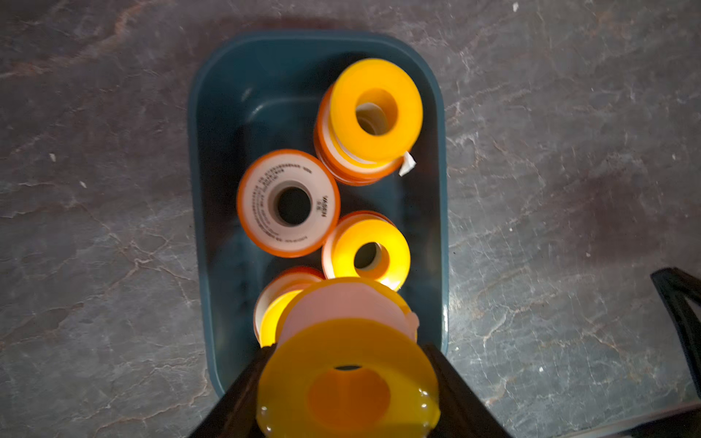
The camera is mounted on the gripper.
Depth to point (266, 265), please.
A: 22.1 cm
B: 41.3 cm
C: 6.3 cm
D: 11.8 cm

A: 22.1 cm

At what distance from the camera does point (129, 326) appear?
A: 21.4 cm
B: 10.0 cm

A: 21.4 cm

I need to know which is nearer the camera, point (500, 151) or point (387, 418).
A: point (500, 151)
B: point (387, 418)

B: point (387, 418)

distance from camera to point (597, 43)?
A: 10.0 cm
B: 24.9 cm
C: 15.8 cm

B: 24.9 cm

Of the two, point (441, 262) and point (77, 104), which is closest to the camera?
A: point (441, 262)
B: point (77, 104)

A: point (441, 262)

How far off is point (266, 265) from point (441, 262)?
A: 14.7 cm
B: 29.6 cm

A: 14.7 cm

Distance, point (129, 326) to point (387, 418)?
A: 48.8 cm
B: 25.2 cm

B: 25.2 cm

